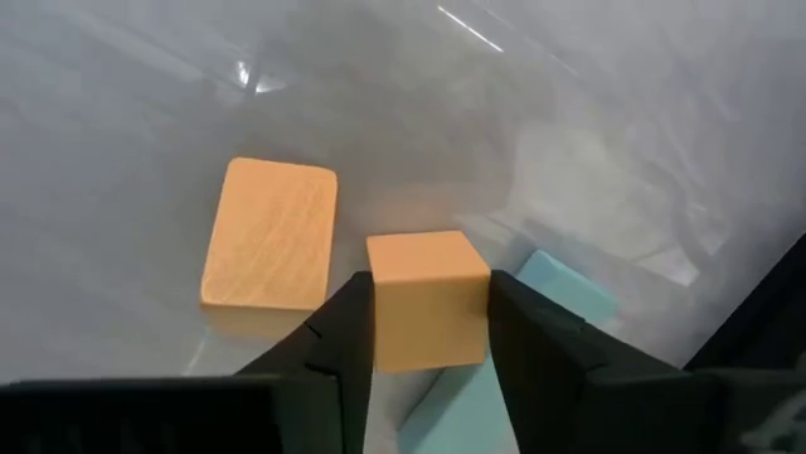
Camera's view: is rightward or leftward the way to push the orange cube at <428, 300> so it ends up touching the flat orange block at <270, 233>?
leftward

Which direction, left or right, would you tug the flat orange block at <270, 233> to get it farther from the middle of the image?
left

